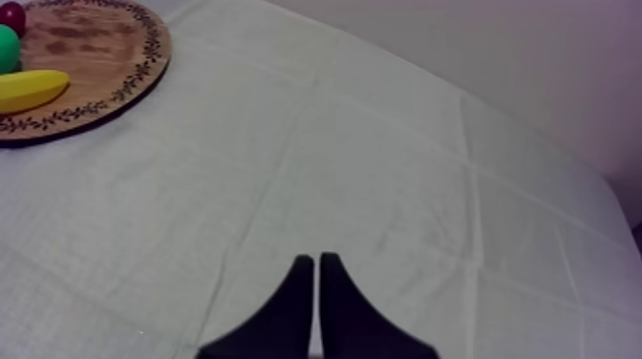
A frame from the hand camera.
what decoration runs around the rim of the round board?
A dark leafy vine pattern runs around the rim.
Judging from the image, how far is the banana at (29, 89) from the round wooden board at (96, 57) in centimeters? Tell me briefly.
I get 11.7 cm.
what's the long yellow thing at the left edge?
a banana, maybe a toy one
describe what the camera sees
A table with a white cloth, a round wooden board holding a yellow banana and a green and a dark red item at the upper left, and dark gripper fingers at the bottom.
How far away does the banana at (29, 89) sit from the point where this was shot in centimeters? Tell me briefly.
29.7 cm or so.
